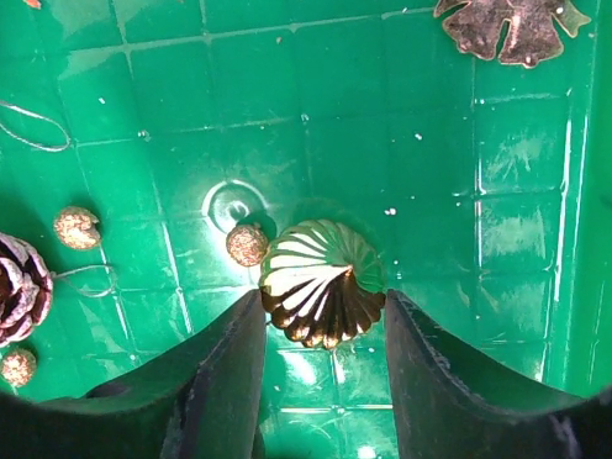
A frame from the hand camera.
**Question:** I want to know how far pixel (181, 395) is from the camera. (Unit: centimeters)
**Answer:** Looks like 7.2 cm.

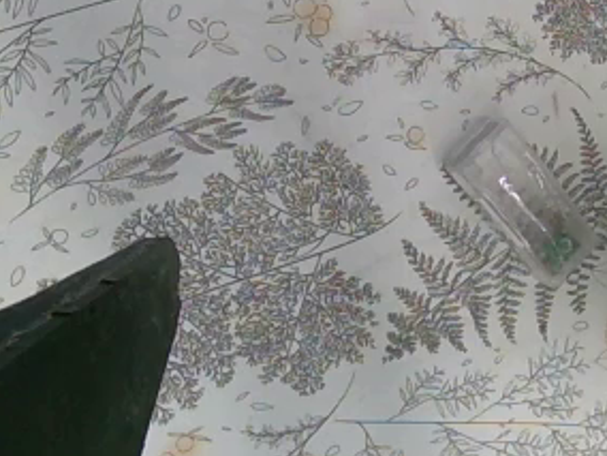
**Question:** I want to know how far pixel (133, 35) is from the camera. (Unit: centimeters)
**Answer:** Looks like 32.0 cm.

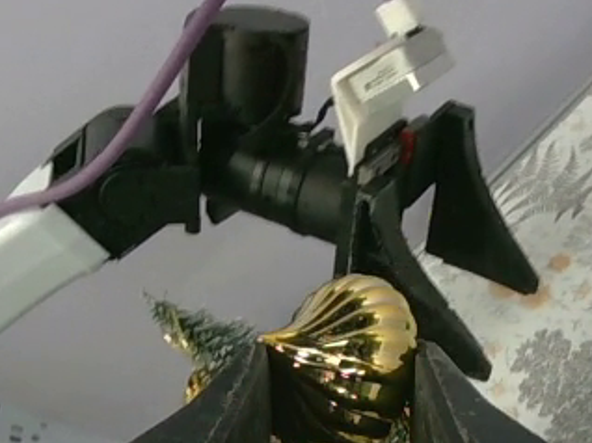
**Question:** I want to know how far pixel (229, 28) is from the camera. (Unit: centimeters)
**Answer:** Looks like 39.1 cm.

